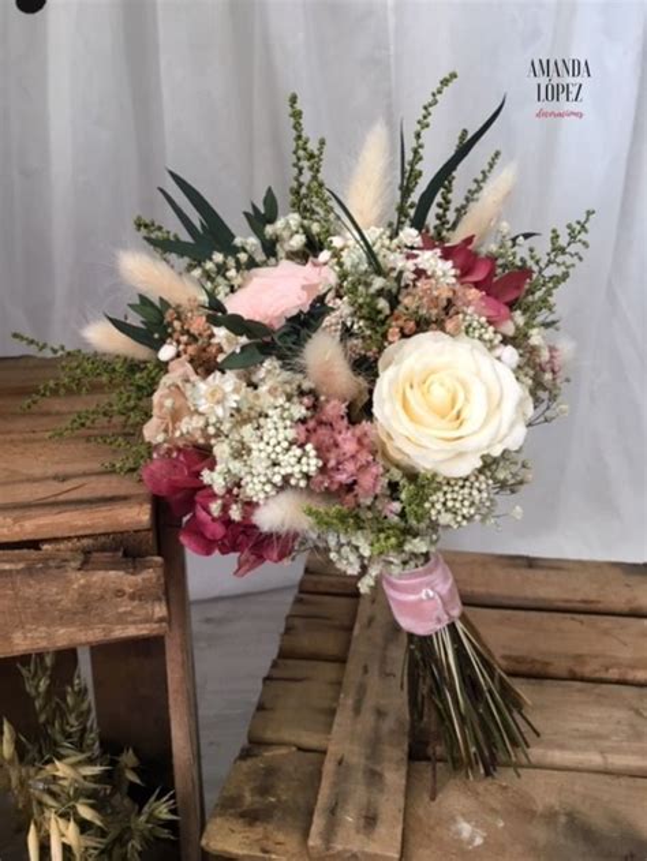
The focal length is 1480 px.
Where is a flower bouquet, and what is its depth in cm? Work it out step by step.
Position in the image: (347, 390)
Edges: (292, 96), (483, 772)
Size in the image = sqrt((483 - 292)^2 + (772 - 96)^2) = 702 px
Physical size ≈ 35.7 cm
Depth = focal length * physical size / size in the image = 1480 * 35.7 / 702 = 75.3 cm
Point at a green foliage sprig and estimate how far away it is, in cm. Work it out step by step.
Position in the image: (418, 153)
Edges: (396, 232), (449, 73)
Size in the image = sqrt((449 - 396)^2 + (232 - 73)^2) = 168 px
Physical size ≈ 9.0 cm
Depth = focal length * physical size / size in the image = 1480 * 9.0 / 168 = 79.3 cm
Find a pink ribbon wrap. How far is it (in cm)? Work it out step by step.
Position in the image: (423, 598)
Edges: (389, 602), (457, 594)
Size in the image = sqrt((457 - 389)^2 + (602 - 594)^2) = 68 px
Physical size ≈ 3.7 cm
Depth = focal length * physical size / size in the image = 1480 * 3.7 / 68 = 80.5 cm
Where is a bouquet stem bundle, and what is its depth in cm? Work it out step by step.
Position in the image: (467, 700)
Edges: (430, 635), (515, 770)
Size in the image = sqrt((515 - 430)^2 + (770 - 635)^2) = 160 px
Physical size ≈ 9.0 cm
Depth = focal length * physical size / size in the image = 1480 * 9.0 / 160 = 83.2 cm
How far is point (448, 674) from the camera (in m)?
0.818
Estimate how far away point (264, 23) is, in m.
1.025
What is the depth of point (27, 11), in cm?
97.8
